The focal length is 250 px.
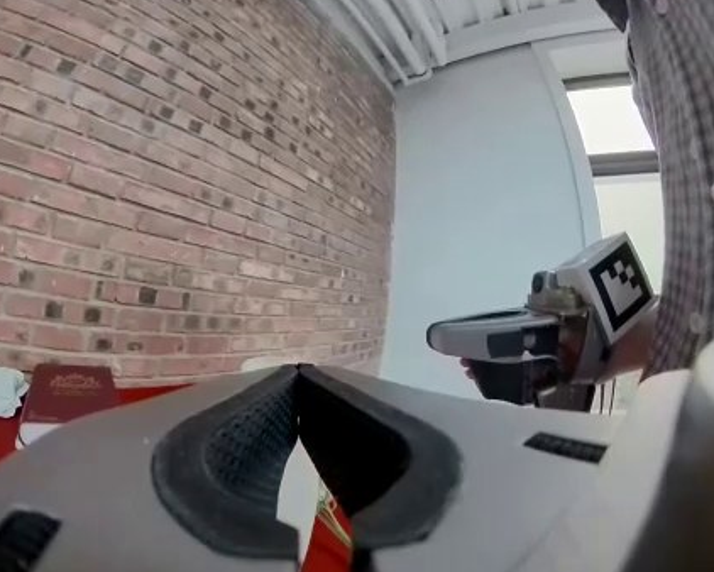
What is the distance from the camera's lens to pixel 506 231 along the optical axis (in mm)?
1356

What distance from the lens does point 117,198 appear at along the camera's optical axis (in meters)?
0.374

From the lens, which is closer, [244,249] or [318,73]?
[244,249]

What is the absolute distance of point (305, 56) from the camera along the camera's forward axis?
2.699 ft

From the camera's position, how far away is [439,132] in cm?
152.0

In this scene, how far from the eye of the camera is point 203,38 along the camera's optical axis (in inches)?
17.59

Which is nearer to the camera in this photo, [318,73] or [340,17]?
[318,73]

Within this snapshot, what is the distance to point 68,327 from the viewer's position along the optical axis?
0.319 metres

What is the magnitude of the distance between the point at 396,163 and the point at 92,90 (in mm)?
1668

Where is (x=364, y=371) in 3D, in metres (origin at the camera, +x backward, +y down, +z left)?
(-1.421, 0.468, -0.050)

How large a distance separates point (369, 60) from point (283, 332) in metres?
1.725

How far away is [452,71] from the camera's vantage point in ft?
4.796

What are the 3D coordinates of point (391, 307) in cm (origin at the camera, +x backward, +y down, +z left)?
(-160.4, 12.9, -21.1)

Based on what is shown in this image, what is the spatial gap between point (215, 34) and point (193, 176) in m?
0.502

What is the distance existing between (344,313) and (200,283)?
713 mm

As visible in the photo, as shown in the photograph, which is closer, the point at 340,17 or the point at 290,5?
the point at 290,5

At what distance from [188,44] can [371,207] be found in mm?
1097

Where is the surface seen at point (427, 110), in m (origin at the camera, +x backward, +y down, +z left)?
(-1.551, -1.177, -0.544)

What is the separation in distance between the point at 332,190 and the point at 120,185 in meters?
0.810

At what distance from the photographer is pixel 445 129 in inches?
58.97

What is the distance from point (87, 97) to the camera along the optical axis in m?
0.255

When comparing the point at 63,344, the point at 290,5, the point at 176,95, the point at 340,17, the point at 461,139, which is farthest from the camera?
the point at 461,139

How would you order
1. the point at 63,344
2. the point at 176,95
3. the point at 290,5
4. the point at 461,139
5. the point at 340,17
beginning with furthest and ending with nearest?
the point at 461,139, the point at 340,17, the point at 290,5, the point at 176,95, the point at 63,344
